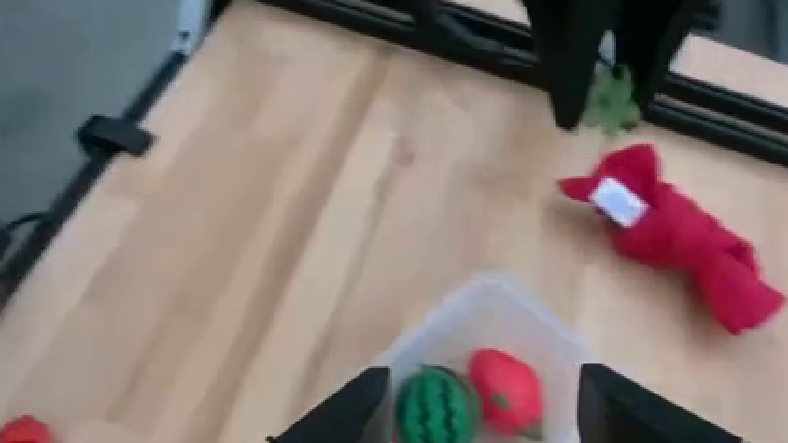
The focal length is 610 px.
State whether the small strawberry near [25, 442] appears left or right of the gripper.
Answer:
Left.
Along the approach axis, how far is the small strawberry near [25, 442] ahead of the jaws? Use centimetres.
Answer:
About 21.5 centimetres.
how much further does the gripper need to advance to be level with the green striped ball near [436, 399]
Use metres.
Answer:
About 0.243 metres.
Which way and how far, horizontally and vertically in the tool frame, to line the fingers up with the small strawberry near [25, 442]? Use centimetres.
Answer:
Left 25.7 centimetres; down 16.2 centimetres.
